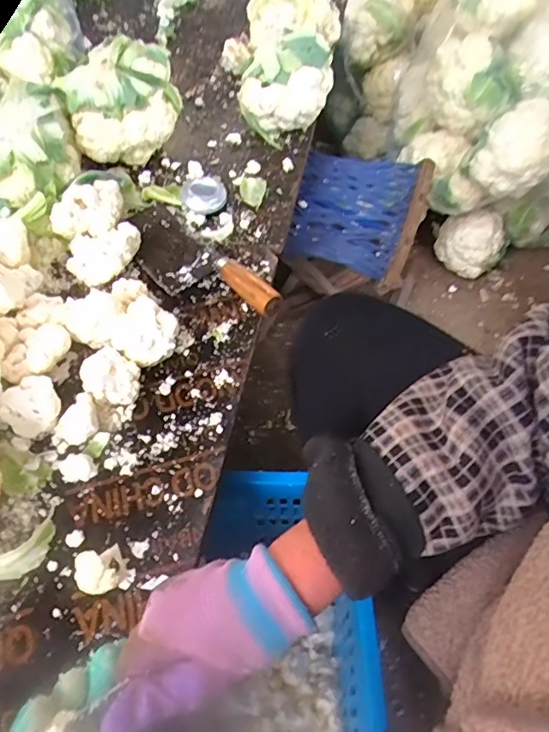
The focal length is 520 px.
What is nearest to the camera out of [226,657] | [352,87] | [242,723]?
[226,657]

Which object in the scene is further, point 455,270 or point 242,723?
point 455,270

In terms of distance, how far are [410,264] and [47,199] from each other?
81.2 centimetres

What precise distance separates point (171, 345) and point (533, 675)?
43.9 cm

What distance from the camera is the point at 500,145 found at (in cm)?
91.9

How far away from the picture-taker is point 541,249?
1.219 metres

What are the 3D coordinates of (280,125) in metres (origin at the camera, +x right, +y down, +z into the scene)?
(0.010, -0.414, 0.890)

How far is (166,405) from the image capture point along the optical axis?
55.8 cm

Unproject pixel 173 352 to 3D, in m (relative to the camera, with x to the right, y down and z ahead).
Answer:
(-0.112, -0.015, 0.574)

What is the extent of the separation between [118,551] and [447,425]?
0.994ft

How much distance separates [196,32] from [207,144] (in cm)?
56.1

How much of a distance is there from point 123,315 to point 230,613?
0.359 m

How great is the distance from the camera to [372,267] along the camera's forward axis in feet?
2.731

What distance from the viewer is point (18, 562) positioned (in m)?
0.454

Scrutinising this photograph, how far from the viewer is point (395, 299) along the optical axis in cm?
114.6

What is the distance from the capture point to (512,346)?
0.344 meters

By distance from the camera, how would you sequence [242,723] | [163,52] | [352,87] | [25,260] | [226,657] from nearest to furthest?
[226,657] < [242,723] < [25,260] < [163,52] < [352,87]

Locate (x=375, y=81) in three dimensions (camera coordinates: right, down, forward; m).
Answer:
(0.297, -0.838, 1.522)

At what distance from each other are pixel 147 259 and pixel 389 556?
50.6 centimetres

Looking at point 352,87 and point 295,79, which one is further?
point 352,87

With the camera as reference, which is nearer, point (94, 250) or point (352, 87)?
point (94, 250)

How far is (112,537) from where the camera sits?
1.553 feet

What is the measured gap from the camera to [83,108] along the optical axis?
2.476 feet
